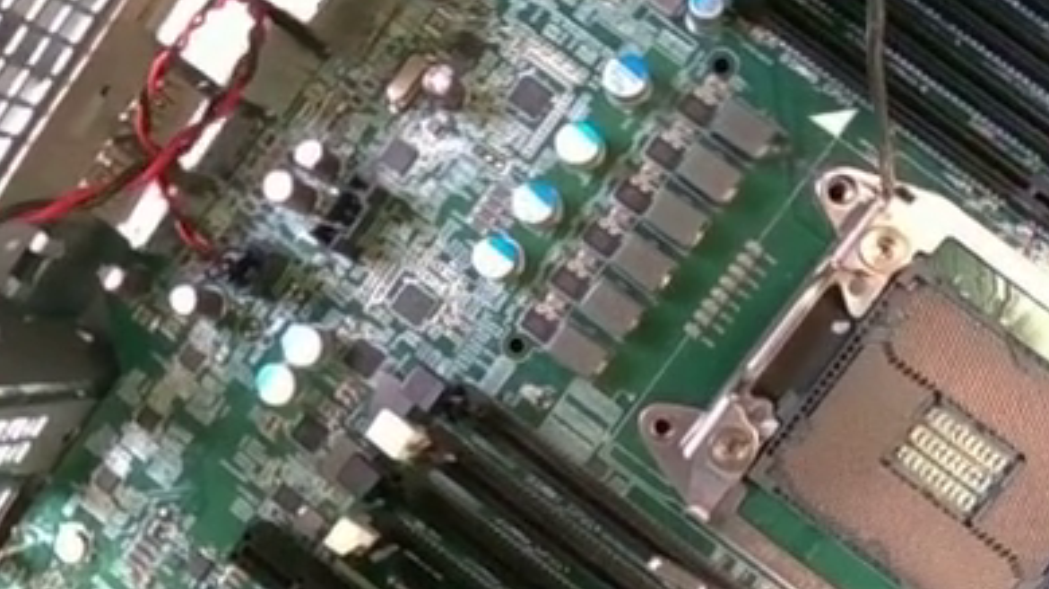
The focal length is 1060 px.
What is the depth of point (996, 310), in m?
0.199
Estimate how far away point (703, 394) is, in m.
0.207
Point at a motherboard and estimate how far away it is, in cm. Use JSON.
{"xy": [784, 391], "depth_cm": 20.3}
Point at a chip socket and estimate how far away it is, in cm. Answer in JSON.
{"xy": [940, 450], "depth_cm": 20.1}
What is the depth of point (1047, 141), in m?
0.192
